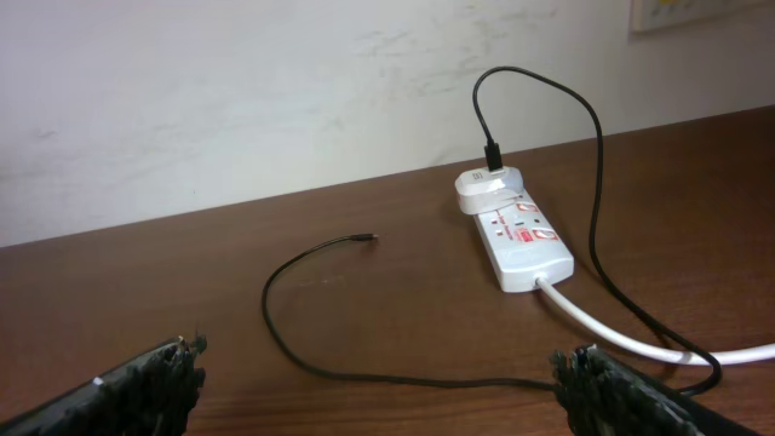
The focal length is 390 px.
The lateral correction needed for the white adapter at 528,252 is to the right.
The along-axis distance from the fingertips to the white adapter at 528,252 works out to twenty-four centimetres.
